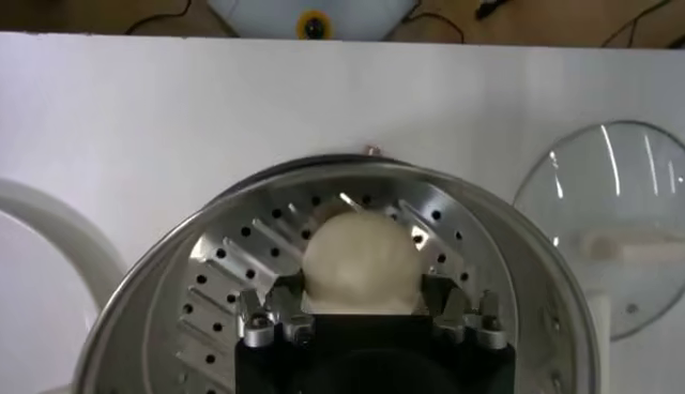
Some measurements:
What's the z-distance of the spot at pixel (232,194) from the camera, in metres? Number only. 0.199
From where the camera stands, is the spot at pixel (123,151) or the spot at pixel (649,137) closer? spot at pixel (123,151)
Can you tell me which is farther away, the spot at pixel (431,107) or the spot at pixel (165,246)? spot at pixel (431,107)
How far is the spot at pixel (370,123) from where the picture was taken, in metres? Number only. 0.388
Estimate how far from the lens the spot at pixel (437,229) is. I need it in metres. Number only. 0.259
